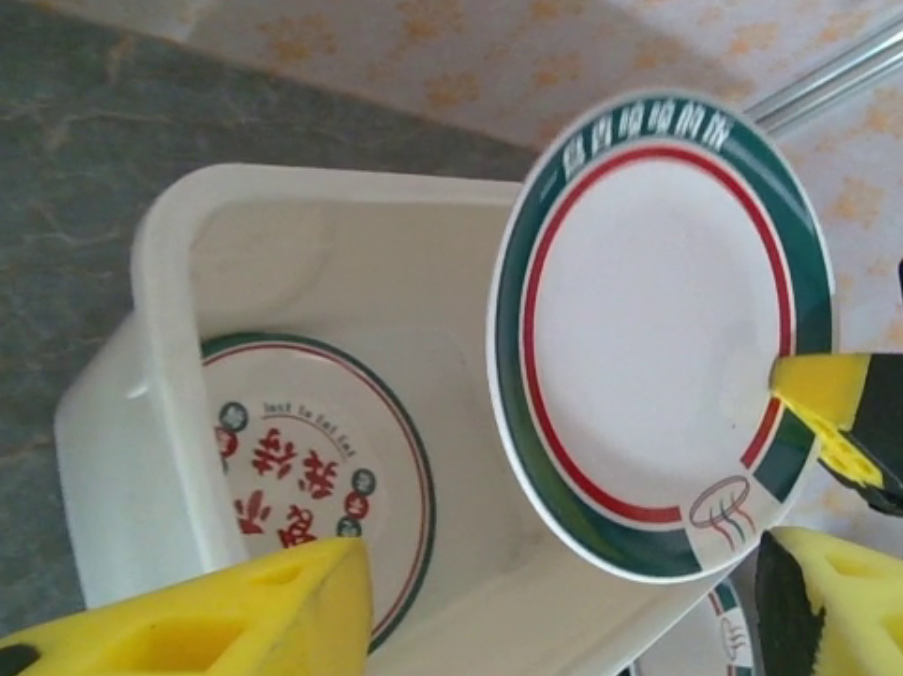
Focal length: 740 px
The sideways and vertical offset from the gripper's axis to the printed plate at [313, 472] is 14 cm left and 20 cm down.
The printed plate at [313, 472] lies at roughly 41 cm from the camera.
